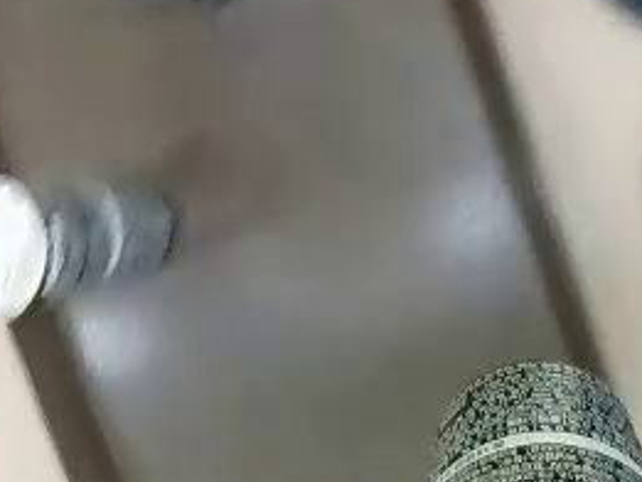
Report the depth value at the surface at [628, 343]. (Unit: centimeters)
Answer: Its depth is about 39.7 centimeters.
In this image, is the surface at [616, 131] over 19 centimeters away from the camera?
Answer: Yes.
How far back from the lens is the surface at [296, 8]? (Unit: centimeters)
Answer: It's 42.2 centimeters away.
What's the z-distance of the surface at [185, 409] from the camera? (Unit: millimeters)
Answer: It's 460 millimeters away.
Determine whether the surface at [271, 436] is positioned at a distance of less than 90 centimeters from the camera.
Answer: Yes.
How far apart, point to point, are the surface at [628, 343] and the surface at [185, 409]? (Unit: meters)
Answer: Somewhere around 0.228 meters.
